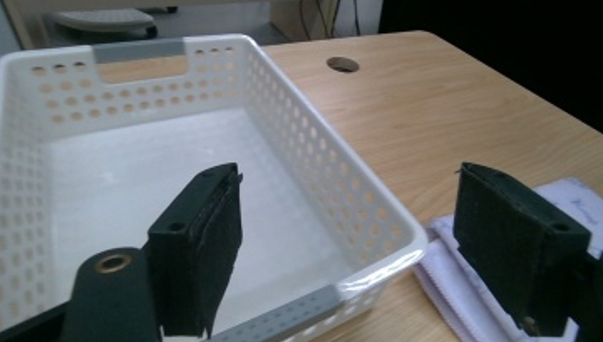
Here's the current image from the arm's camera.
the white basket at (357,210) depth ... 25.2 centimeters
